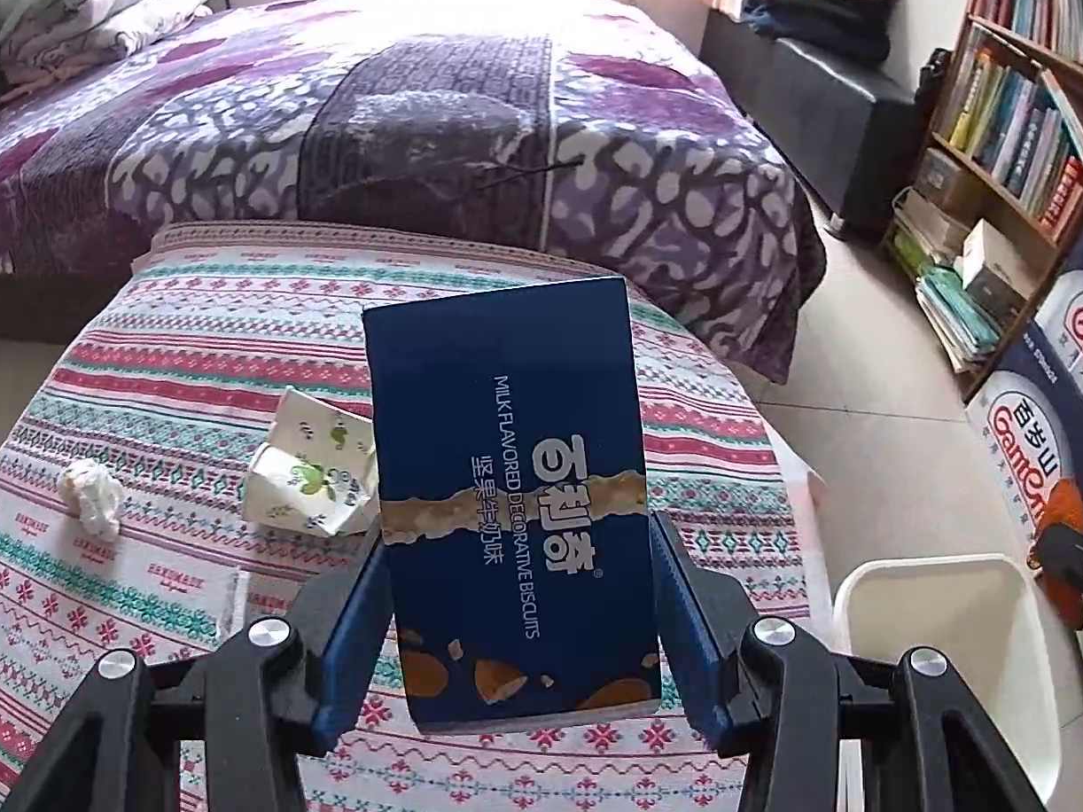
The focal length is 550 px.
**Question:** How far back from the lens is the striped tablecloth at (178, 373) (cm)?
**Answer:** Roughly 35.3 centimeters

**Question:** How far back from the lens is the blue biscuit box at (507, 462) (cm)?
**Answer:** Roughly 10.4 centimeters

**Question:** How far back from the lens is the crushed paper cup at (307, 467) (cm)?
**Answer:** Roughly 28.9 centimeters

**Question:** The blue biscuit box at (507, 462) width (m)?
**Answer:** Roughly 0.052 meters

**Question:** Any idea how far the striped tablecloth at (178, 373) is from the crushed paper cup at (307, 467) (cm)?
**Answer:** Roughly 16.3 centimeters

